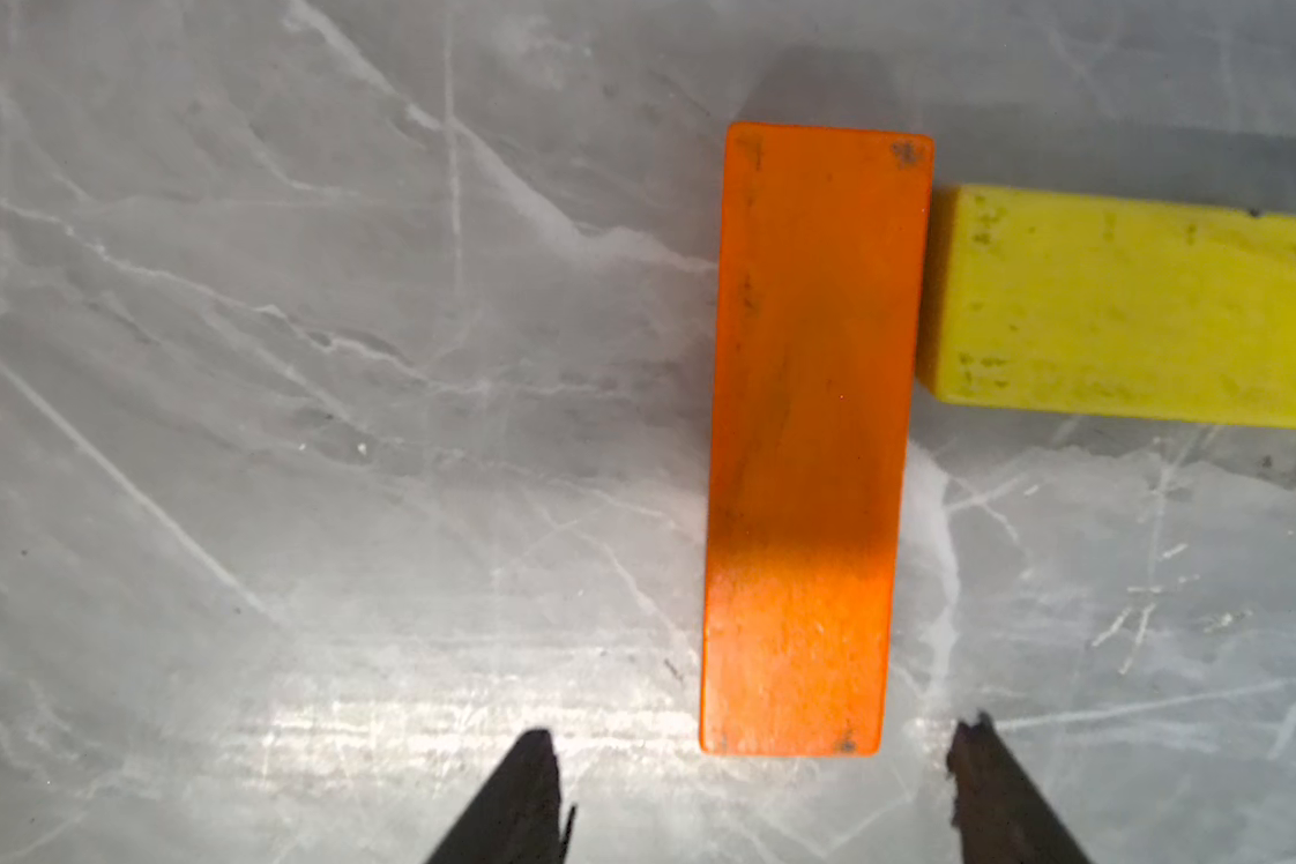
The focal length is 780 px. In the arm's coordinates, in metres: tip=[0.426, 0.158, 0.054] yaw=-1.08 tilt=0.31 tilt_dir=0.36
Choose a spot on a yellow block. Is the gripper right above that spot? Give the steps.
Yellow block: at (1096, 305)
Going straight down, the gripper lands at: (759, 664)
Offset right in the picture ≈ 0.048 m
Offset up in the picture ≈ 0.051 m
Picture right, in the arm's axes = (cos(yaw), sin(yaw)) = (cos(-1.08), sin(-1.08)) = (0.471, -0.882)
Picture up, in the arm's axes = (-sin(yaw), cos(yaw)) = (0.882, 0.471)
Move = offset right × picture right + offset up × picture up = 0.048 × (0.471, -0.882) + 0.051 × (0.882, 0.471) = (0.068, -0.018) m
New position = tip + move = (0.426, 0.158) + (0.068, -0.018) = (0.494, 0.140) m
Distance to move = √(0.068² + (-0.018)²) = 0.070 m
Lined up (within 0.02 m)? 0.070 ≥ 0.02, so no
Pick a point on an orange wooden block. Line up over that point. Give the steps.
Orange wooden block: at (826, 194)
Going straight down, the gripper lands at: (759, 664)
Offset right in the picture ≈ 0.009 m
Offset up in the picture ≈ 0.066 m
Picture right, in the arm's axes = (cos(yaw), sin(yaw)) = (cos(-1.08), sin(-1.08)) = (0.471, -0.882)
Picture up, in the arm's axes = (-sin(yaw), cos(yaw)) = (0.882, 0.471)
Move = offset right × picture right + offset up × picture up = 0.009 × (0.471, -0.882) + 0.066 × (0.882, 0.471) = (0.062, 0.023) m
New position = tip + move = (0.426, 0.158) + (0.062, 0.023) = (0.488, 0.181) m
Distance to move = √(0.062² + 0.023²) = 0.066 m
Lined up to begin with (within 0.02 m)? 0.066 ≥ 0.02, so no
